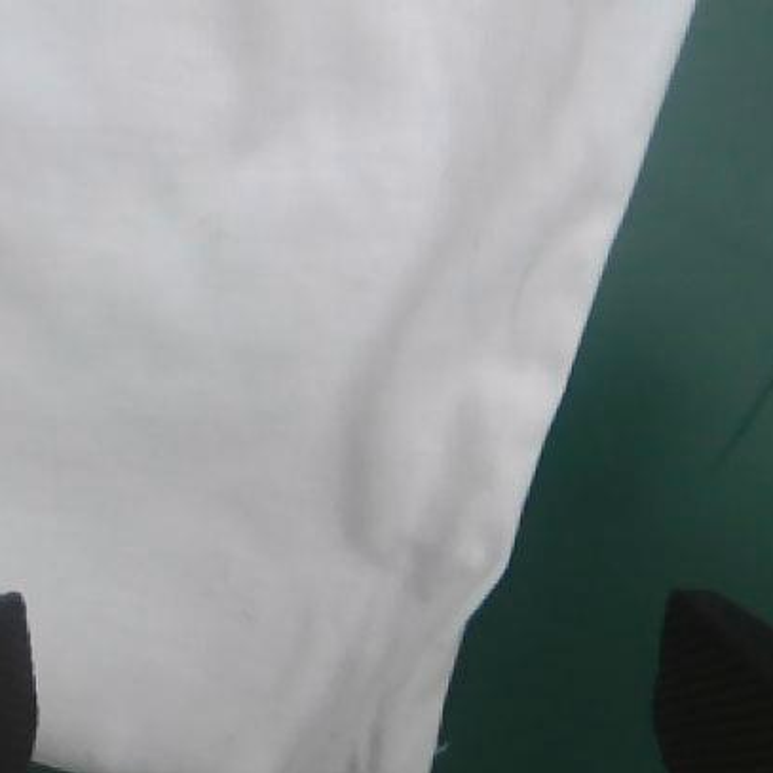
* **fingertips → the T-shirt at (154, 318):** 0.09 m
